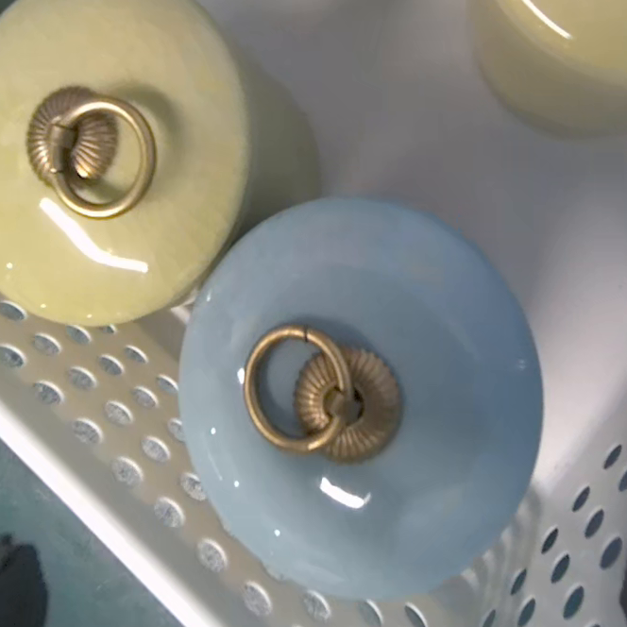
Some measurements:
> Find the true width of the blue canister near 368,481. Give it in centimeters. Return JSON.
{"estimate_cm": 7.7}
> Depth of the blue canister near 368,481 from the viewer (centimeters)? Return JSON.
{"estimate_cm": 13.0}
